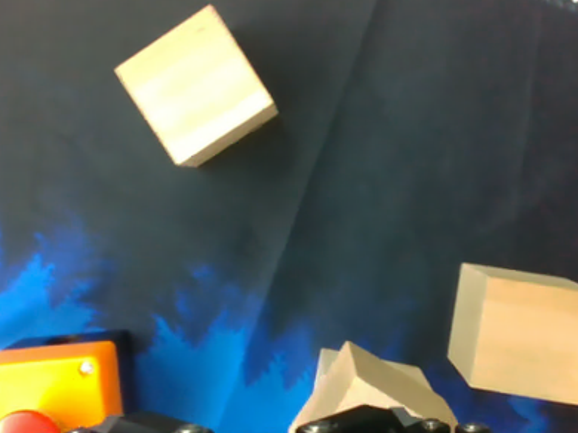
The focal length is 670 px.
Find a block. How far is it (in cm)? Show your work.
Pixel: (197, 92)
Edges: (149, 122), (245, 58)
Apparent size = sqrt((245 - 149)^2 + (122 - 58)^2) = 115 px
Actual size: about 6.0 cm
Depth = focal length * actual size / apparent size = 670 * 6.0 / 115 = 35.0 cm
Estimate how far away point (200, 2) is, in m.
0.401
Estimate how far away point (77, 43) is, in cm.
40.8
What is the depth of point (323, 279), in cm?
41.1
